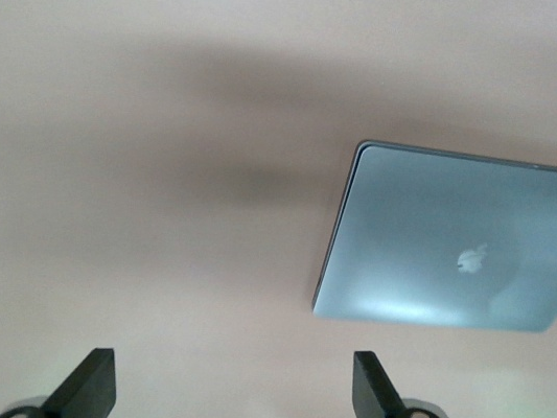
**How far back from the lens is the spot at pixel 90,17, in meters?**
Close to 0.302 m.

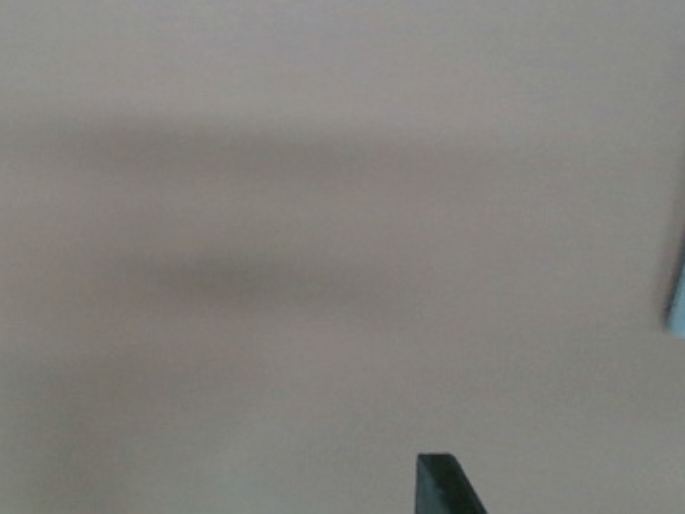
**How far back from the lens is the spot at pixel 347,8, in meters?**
Close to 0.462 m.

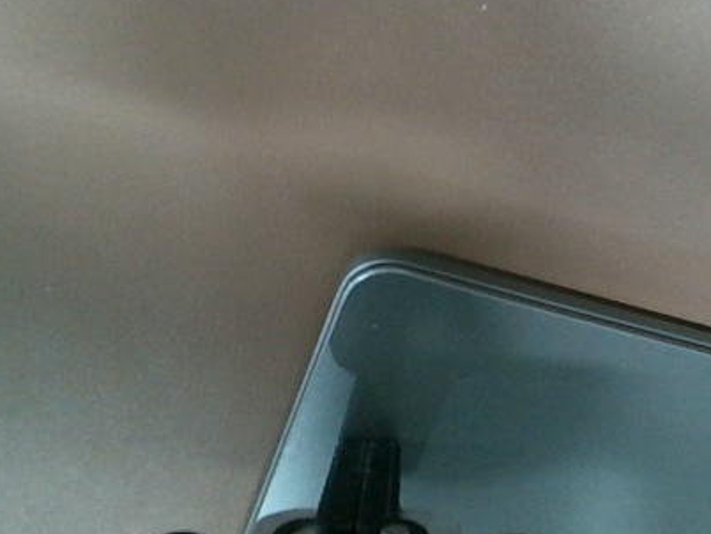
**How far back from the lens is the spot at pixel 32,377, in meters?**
Close to 0.162 m.

